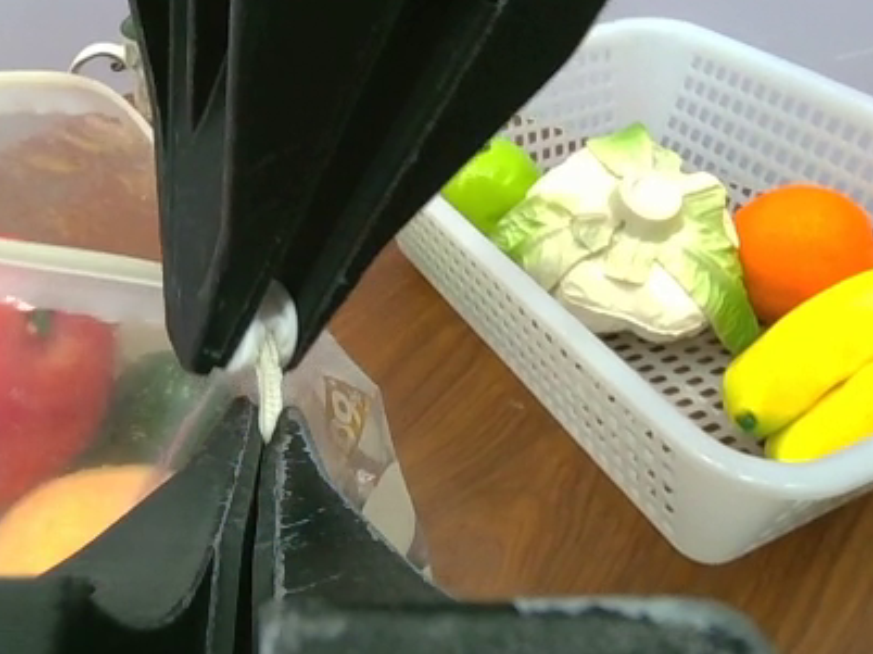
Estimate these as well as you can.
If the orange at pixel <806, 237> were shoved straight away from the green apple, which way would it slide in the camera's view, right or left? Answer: right
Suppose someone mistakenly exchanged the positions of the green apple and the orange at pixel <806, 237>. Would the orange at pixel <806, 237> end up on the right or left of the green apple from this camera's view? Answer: left
